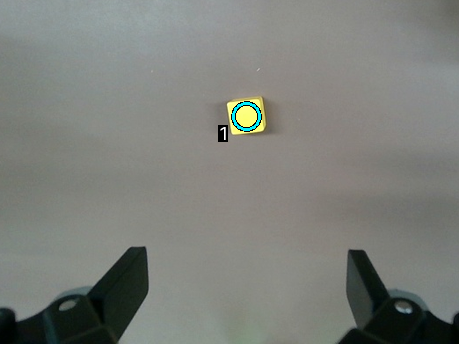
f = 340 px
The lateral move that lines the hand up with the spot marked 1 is 0.025 m left.
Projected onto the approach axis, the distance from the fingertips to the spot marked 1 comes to 0.349 m.
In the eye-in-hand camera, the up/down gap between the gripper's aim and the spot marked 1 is 0.046 m up.
